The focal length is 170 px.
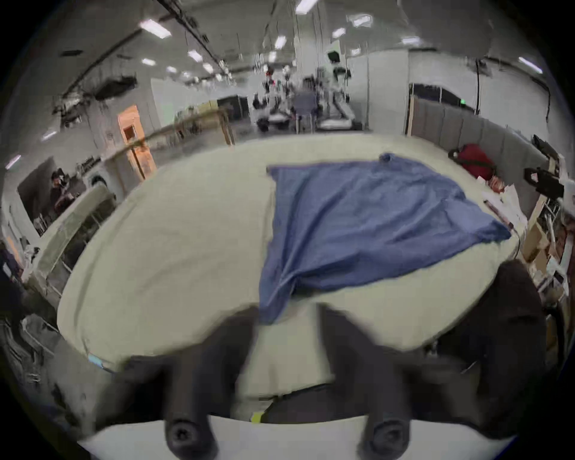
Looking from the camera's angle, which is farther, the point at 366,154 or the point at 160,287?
the point at 366,154

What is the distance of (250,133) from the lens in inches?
140.22

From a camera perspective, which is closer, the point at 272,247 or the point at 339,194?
the point at 272,247

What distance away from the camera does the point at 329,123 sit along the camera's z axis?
7.203 feet

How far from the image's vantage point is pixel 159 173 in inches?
31.23

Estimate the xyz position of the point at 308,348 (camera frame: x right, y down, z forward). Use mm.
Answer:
(23, 134, 162)

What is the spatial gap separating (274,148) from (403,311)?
0.817m

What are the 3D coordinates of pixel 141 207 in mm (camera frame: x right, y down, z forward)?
(-555, -87, 484)

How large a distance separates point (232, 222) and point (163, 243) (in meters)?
0.172

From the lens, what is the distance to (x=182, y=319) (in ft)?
0.624

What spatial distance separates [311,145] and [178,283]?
2.602ft

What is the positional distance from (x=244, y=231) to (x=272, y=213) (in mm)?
72

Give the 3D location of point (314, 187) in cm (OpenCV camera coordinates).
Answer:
(6.6, -10.9, 42.0)

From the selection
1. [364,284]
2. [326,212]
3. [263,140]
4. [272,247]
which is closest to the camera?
[364,284]

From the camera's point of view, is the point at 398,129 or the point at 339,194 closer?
the point at 339,194

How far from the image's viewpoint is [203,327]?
18.3 cm

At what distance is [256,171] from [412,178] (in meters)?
0.522

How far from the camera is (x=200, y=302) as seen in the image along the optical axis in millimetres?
212

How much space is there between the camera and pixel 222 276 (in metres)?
0.246

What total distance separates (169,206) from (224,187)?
0.192 m

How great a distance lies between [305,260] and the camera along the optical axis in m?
0.256

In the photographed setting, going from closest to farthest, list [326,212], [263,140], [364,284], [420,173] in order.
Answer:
[364,284] → [326,212] → [420,173] → [263,140]

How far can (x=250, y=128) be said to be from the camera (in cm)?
405.0
